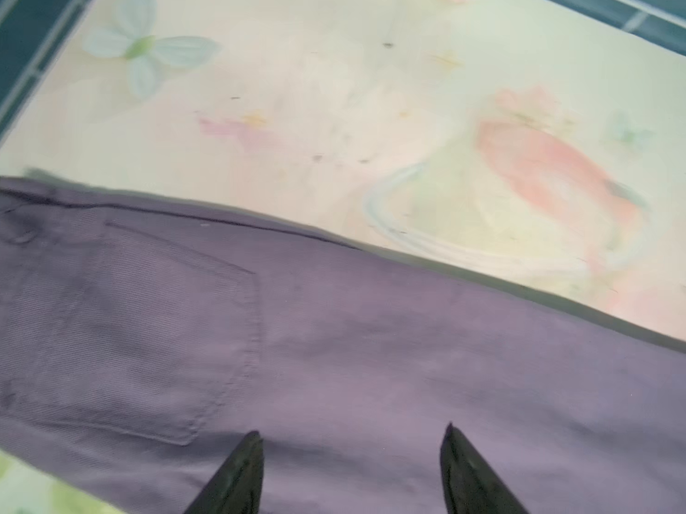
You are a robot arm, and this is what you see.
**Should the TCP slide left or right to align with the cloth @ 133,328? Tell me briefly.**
left

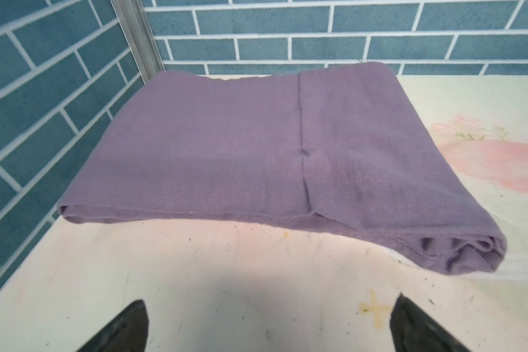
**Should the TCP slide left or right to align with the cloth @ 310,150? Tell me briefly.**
right

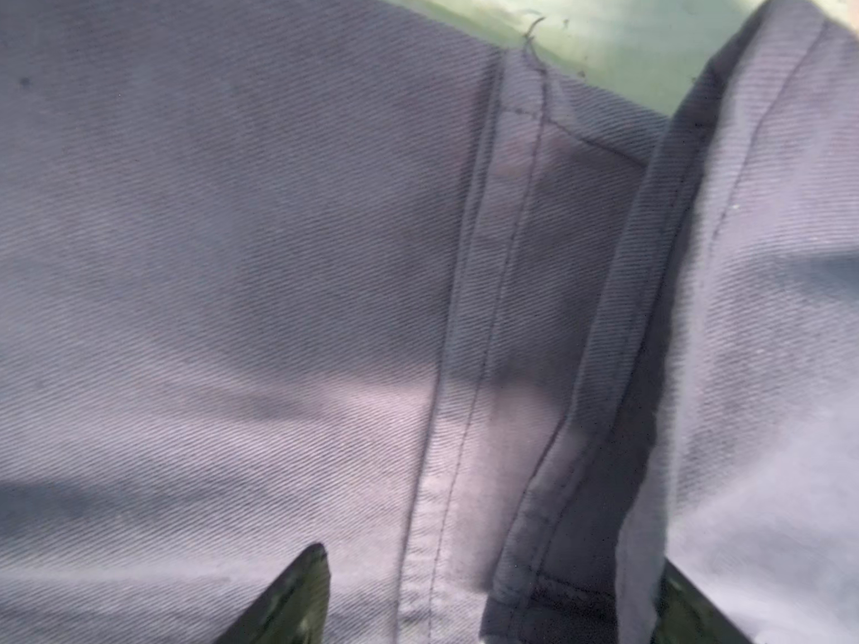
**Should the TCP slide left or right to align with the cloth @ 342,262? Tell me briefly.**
left

